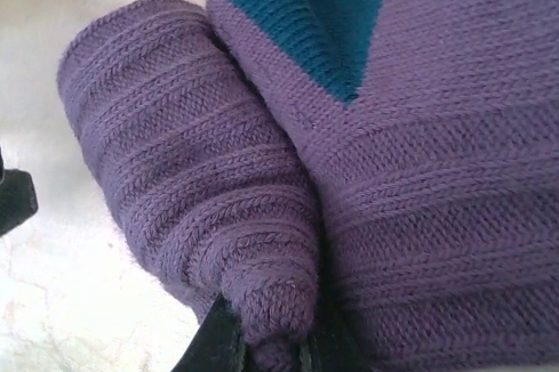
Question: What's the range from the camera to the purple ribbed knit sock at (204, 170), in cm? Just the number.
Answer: 8.7

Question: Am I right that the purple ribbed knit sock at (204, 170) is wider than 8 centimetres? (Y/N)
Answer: N

